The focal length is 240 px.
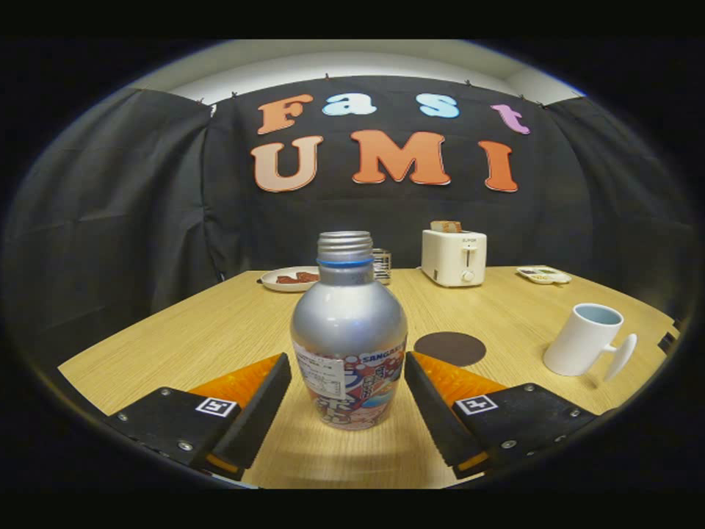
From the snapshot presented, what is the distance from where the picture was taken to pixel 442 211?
0.798 meters

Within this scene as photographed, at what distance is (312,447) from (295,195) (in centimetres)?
88.1

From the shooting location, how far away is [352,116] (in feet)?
2.430

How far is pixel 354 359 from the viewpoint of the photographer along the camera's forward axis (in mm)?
117

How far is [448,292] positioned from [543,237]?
25.29 inches

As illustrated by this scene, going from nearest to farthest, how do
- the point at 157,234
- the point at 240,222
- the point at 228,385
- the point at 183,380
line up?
the point at 228,385, the point at 183,380, the point at 157,234, the point at 240,222

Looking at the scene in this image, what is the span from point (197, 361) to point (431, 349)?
0.313 meters

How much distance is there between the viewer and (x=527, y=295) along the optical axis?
1.437ft

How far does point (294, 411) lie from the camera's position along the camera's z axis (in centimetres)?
17.2

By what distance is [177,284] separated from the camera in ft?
2.528

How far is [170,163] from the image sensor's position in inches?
26.44

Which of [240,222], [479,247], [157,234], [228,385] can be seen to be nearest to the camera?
[228,385]

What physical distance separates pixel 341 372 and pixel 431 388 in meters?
0.050

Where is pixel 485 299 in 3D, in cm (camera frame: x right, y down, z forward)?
(28.3, 8.1, 44.9)

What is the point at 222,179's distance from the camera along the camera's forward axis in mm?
842

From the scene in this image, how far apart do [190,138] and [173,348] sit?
39.43 inches

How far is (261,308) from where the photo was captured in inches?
17.97

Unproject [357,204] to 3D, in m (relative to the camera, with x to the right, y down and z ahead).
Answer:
(0.019, -0.246, 0.836)

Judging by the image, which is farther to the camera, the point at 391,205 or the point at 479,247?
the point at 391,205

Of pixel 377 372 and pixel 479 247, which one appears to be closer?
pixel 377 372

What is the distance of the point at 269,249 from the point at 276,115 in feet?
2.148

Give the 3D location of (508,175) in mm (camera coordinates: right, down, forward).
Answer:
(596, -394, 712)

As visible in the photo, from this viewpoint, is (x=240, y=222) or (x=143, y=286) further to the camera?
(x=240, y=222)
